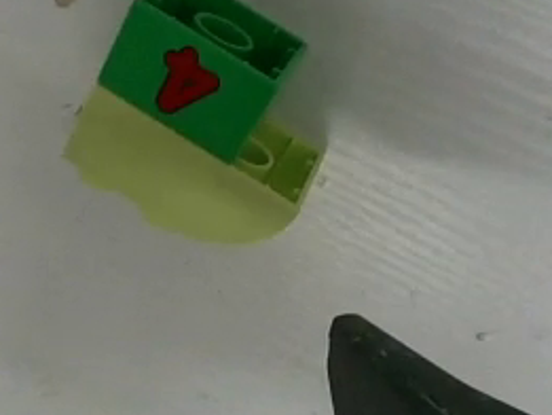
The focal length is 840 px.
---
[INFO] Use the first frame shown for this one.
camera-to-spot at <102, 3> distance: 18.8 cm
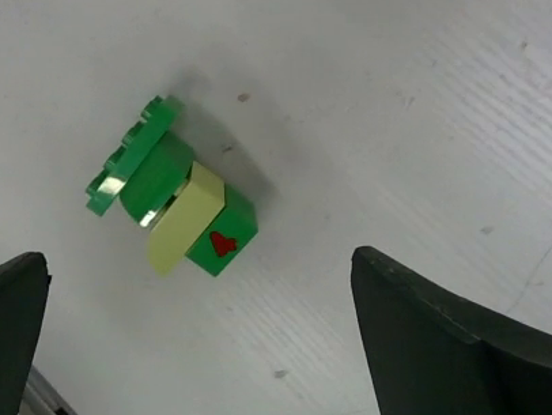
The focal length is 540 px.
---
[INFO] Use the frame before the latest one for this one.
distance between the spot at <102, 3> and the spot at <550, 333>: 12.6 cm
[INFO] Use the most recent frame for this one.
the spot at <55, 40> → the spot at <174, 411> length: 21.7 cm
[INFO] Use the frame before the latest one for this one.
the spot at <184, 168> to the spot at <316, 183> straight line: 4.1 cm
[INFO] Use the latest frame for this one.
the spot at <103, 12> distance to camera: 27.3 cm
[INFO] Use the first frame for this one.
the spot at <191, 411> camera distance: 23.0 cm
